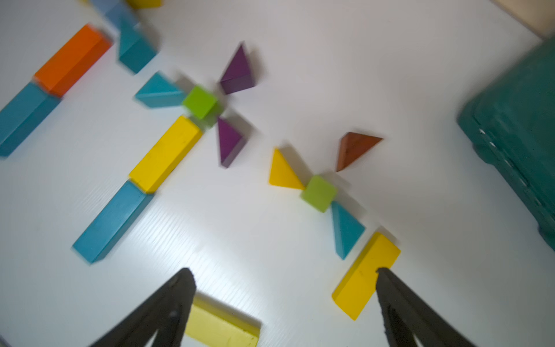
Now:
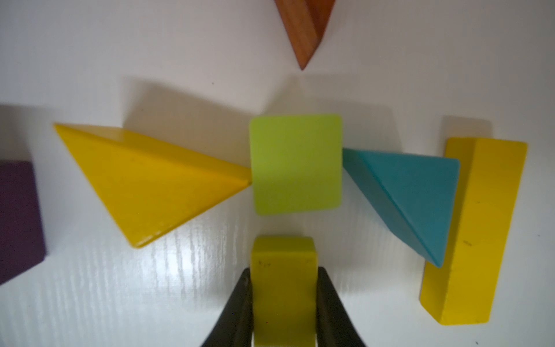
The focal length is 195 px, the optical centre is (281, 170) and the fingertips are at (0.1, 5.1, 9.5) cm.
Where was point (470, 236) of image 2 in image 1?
[363, 270]
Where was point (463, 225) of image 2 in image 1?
[361, 265]
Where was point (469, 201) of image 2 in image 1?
[368, 256]
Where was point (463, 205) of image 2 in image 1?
[365, 256]
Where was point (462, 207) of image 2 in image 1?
[364, 257]
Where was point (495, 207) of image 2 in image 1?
[377, 267]
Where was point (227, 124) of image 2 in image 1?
[303, 171]
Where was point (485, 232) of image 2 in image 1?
[369, 275]
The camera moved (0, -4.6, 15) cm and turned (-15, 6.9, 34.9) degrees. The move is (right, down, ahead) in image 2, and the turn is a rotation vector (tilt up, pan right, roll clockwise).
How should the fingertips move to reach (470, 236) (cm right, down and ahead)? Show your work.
In image 1: (363, 270)
Lens distortion: small, but non-square pixels can throw off triangulation
Estimated depth ≈ 9.6 cm
Right of the camera ≈ 9.3 cm
Down from the camera ≈ 3.1 cm
From the fingertips = (right, down, depth) - fingertips = (9.3, 3.1, 9.6) - (0.1, 5.1, 9.5) = (9.2, -2.0, 0.1) cm
Between the fingers? no
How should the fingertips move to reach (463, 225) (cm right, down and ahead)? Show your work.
In image 1: (361, 265)
Lens distortion: small
With the camera's turn undone = (361, 265) rotated by (15, -6.9, -34.9) degrees = (354, 159)
Disparity in x = 354 - 463 = -109 px
Pixels from centre = 354 - 281 = 73 px
Depth = (focal length * move right - pixels from centre * move ahead) / disparity = (195 * 0 - 73 * 15) / (-109) = (0 - 1095) / (-109) = -1095 / (-109) = 10.0 cm
Right of the camera ≈ 9.4 cm
Down from the camera ≈ 2.7 cm
From the fingertips = (right, down, depth) - fingertips = (9.4, 2.7, 10.0) - (0.1, 5.1, 9.5) = (9.3, -2.4, 0.5) cm
Between the fingers? no
